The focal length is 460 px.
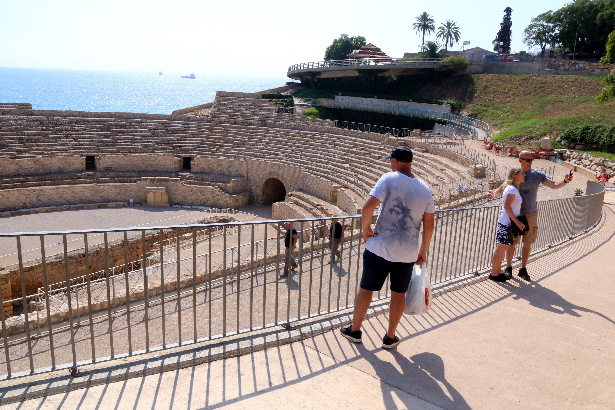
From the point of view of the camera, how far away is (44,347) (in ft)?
23.8

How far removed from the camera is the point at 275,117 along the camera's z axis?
3276 centimetres

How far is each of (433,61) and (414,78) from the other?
89.3 inches

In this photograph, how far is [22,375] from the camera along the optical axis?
10.5ft

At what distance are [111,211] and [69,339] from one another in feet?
54.0

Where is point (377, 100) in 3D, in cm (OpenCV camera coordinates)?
(578, -869, 3812)

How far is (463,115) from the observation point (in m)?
34.6

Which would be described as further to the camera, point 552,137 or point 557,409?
point 552,137

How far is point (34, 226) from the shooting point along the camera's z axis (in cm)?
1965

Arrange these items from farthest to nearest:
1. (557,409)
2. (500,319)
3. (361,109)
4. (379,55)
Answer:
(379,55)
(361,109)
(500,319)
(557,409)

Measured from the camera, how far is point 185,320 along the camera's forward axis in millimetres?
5924

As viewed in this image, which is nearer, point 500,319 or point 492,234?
point 500,319

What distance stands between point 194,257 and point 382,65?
41682mm

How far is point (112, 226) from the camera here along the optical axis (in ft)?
68.3

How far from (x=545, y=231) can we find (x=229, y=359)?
6580mm

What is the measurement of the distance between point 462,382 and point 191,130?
2797 centimetres

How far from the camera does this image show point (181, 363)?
3452mm

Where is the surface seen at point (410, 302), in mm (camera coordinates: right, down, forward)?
(870, 827, 3895)

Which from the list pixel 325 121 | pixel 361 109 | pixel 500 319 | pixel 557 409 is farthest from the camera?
pixel 361 109

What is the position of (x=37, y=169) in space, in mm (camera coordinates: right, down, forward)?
(-14061, -1876, 24026)

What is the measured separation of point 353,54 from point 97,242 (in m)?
41.9

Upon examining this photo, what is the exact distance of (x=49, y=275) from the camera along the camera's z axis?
1419 centimetres
